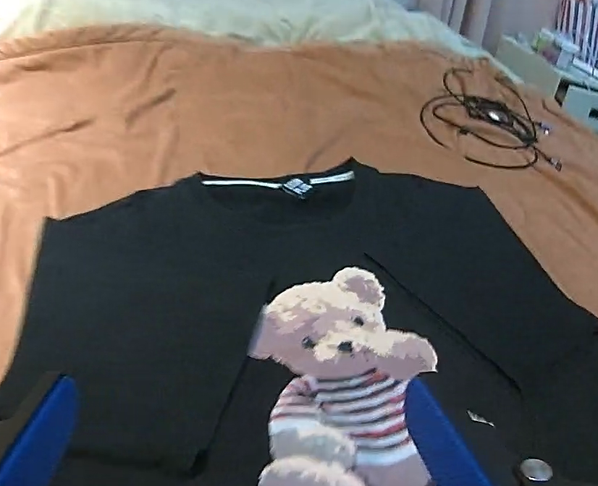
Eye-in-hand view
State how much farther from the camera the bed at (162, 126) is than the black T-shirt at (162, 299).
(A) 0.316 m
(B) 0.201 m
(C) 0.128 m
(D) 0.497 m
(B)
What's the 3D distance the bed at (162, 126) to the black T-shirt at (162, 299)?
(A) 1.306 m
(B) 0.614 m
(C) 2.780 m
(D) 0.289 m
(D)
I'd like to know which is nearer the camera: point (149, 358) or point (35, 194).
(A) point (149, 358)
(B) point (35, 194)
(A)
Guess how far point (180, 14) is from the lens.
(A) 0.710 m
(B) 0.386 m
(A)
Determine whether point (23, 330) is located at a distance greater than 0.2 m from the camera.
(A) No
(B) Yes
(B)
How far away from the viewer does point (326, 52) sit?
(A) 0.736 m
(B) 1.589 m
(A)
